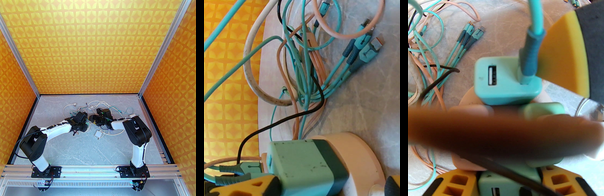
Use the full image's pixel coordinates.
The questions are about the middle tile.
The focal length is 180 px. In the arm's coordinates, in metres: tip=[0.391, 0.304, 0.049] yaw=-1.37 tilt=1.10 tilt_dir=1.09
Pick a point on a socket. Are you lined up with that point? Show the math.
Socket: pixel (355, 155)
Spot straight below the gripper: (388, 162)
Error right in the picture: about -0.015 m
Error up in the picture: about 0.007 m
Picture right, in the arm's axes = (cos(yaw), sin(yaw)) = (cos(-1.37), sin(-1.37)) = (0.199, -0.980)
Picture up, in the arm's axes = (-sin(yaw), cos(yaw)) = (0.980, 0.199)
Move = error right * picture right + error up * picture up = -0.015 * (0.199, -0.980) + 0.007 * (0.980, 0.199) = (0.004, 0.016) m
New position = tip + move = (0.391, 0.304) + (0.004, 0.016) = (0.395, 0.320) m
Length of the move = sqrt(0.004^2 + 0.016^2) = 0.016 m
Lined up (within 0.02 m)? 0.016 < 0.02, so yes
